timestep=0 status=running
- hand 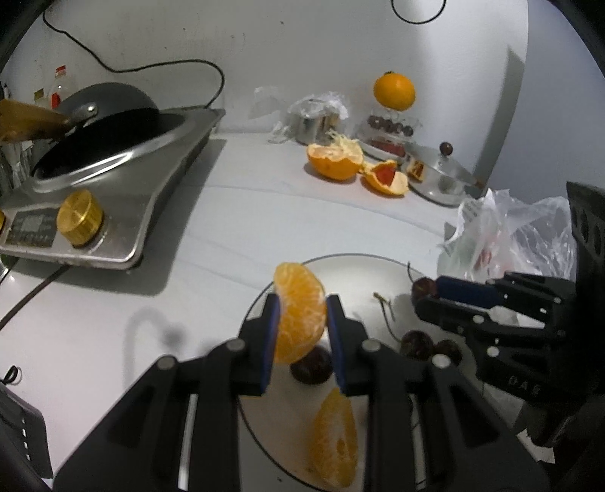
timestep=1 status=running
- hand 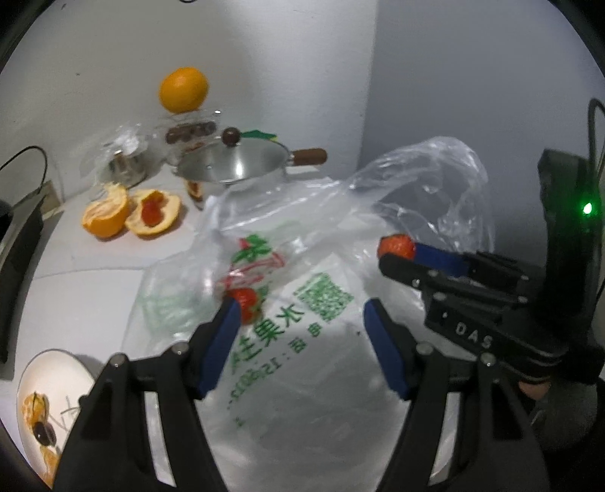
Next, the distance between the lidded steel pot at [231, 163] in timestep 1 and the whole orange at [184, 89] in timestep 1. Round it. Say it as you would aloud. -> seventeen centimetres
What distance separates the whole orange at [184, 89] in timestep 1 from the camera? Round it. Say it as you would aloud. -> twenty-nine centimetres
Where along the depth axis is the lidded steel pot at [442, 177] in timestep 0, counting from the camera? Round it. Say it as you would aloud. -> thirty-four centimetres
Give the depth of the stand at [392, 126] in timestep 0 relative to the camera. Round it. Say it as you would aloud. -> forty-four centimetres
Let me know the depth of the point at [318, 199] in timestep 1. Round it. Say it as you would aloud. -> eighteen centimetres
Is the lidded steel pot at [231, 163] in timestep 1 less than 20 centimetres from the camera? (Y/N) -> N
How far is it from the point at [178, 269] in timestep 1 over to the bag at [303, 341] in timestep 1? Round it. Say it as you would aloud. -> twelve centimetres
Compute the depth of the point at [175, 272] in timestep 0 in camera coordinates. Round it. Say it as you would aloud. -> nineteen centimetres
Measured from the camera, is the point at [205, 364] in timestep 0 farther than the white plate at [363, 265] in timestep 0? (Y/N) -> N
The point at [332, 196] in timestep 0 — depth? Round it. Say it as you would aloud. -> thirty-three centimetres
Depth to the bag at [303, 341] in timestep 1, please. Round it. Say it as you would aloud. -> nineteen centimetres
